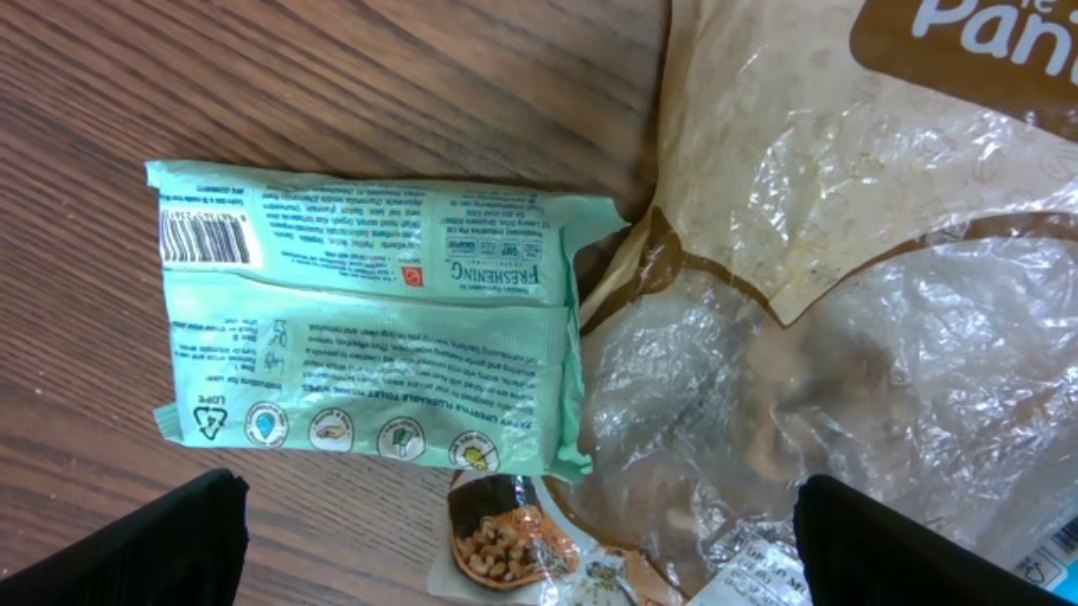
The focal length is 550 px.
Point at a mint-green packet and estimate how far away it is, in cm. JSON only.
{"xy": [373, 302], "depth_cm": 13.3}
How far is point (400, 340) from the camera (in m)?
0.133
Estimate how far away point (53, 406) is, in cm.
18.2
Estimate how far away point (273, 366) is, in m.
0.140
